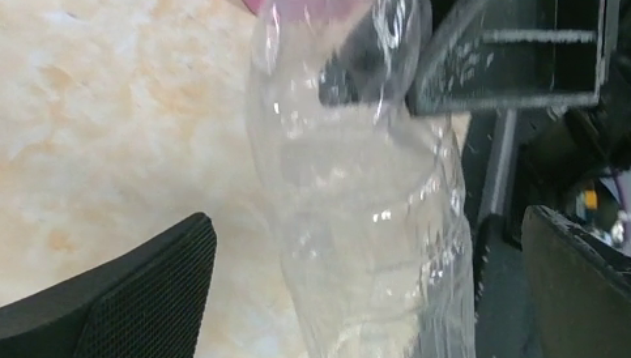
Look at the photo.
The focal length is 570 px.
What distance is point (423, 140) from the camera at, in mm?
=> I'd say 170 millimeters.
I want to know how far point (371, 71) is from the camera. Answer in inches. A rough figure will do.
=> Maybe 6 inches.
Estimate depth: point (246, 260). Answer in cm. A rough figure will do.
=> Estimated at 35 centimeters.
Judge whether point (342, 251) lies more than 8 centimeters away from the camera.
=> yes
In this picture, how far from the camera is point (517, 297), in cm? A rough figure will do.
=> It's 42 centimeters away.
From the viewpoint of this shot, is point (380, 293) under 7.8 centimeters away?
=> no
